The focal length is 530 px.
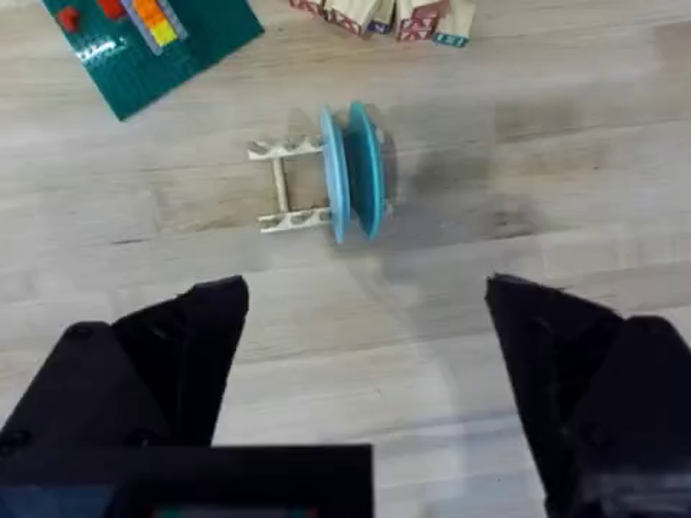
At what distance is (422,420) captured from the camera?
0.53 metres

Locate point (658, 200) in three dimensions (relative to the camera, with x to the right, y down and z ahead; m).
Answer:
(0.304, -0.057, 0.500)

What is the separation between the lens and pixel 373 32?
486 millimetres

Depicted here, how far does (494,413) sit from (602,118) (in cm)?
30.6

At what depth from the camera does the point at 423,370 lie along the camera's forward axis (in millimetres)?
521

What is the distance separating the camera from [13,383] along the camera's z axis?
0.53 meters

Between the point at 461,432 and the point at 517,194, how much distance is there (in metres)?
0.24

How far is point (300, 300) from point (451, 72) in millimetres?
261

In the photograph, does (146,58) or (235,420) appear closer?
(146,58)

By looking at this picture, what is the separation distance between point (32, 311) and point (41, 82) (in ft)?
0.71

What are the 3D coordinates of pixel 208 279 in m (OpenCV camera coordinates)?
(-0.132, 0.020, 0.514)

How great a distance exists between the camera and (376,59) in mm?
490

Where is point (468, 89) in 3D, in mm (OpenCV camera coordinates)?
(117, -160, 491)

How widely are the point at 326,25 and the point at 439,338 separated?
318 mm

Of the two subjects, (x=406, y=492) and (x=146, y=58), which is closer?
(x=146, y=58)

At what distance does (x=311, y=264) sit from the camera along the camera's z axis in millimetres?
511

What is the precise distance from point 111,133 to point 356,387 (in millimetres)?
339

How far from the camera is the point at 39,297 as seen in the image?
1.701 feet

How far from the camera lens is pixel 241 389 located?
1.723 ft

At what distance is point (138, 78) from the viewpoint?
0.49m

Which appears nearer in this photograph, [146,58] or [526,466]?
[146,58]
